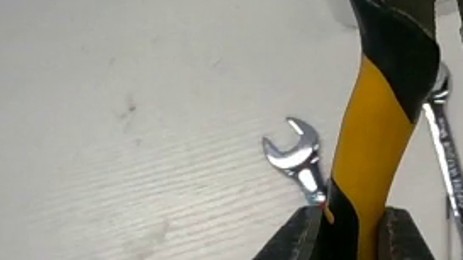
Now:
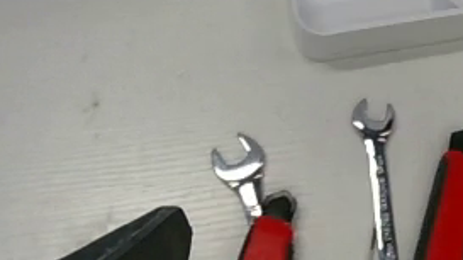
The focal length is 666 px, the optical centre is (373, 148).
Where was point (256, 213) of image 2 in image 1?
[320, 198]
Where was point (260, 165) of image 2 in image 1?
[315, 148]
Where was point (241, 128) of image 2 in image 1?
[289, 111]
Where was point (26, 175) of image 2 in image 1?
[73, 194]
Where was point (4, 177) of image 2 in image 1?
[50, 199]
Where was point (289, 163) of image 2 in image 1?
hidden
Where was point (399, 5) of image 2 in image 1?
out of view
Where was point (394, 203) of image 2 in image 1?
out of view
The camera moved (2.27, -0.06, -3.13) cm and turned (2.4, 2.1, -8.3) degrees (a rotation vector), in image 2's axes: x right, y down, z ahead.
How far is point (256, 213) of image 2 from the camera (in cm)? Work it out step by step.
Match in image 1: (320, 198)
Lens distortion: small
Corrected for the turn = (320, 198) rotated by (-2.4, -2.1, 8.3) degrees = (286, 216)
Disparity in x = 286 − 256 = 30 px
Pixels from centre = 286 − 373 = -87 px
Depth = (focal length × move right − pixels from centre × move ahead) / disparity = (666 × 2.27 − (-87) × (-3.13)) / 30 = (1511.82 − 272.31) / 30 = 1239.51 / 30 = 41.3 cm
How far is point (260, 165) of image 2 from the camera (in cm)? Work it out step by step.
Match in image 1: (315, 148)
Lens distortion: small
Corrected for the turn = (315, 148) rotated by (-2.4, -2.1, 8.3) degrees = (289, 166)
Disparity in x = 289 − 260 = 29 px
Pixels from centre = 289 − 373 = -84 px
Depth = (focal length × move right − pixels from centre × move ahead) / disparity = (666 × 2.27 − (-84) × (-3.13)) / 29 = (1511.82 − 262.92) / 29 = 1248.9 / 29 = 43.1 cm
